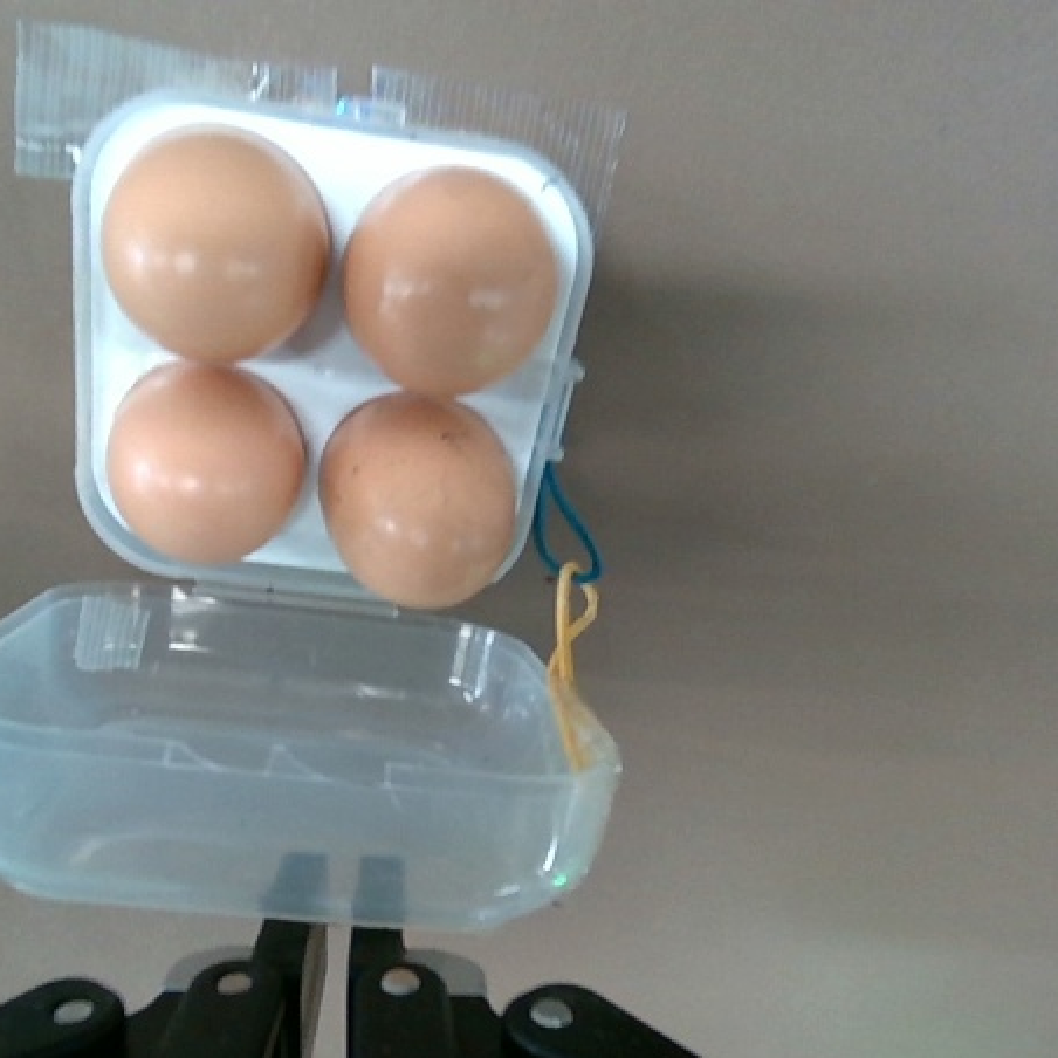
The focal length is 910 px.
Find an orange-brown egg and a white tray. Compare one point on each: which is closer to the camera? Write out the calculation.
Orange-brown egg: pixel (216, 244), depth ≈ 16.3 cm
White tray: pixel (328, 356), depth ≈ 19.2 cm
Depths: 16.3 < 19.2
Answer: orange-brown egg
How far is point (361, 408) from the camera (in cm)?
19.8
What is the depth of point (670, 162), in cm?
20.5
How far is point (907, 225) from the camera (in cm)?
21.4
